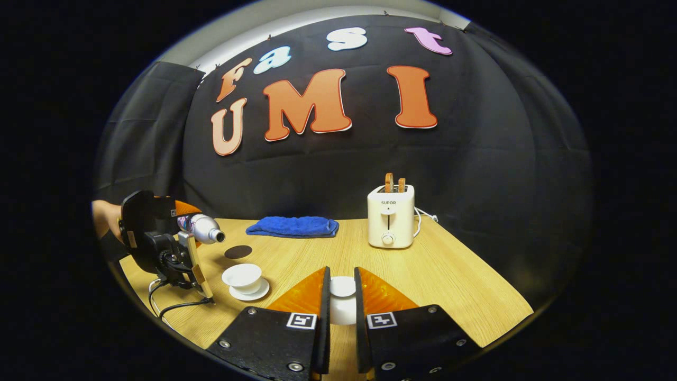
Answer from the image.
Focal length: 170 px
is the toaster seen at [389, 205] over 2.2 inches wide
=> Yep
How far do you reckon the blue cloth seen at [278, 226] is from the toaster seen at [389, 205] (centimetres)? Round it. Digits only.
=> 41
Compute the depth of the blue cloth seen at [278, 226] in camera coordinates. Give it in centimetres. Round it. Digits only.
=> 59
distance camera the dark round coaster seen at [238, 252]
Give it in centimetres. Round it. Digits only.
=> 43
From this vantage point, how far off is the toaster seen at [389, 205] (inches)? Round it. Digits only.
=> 15
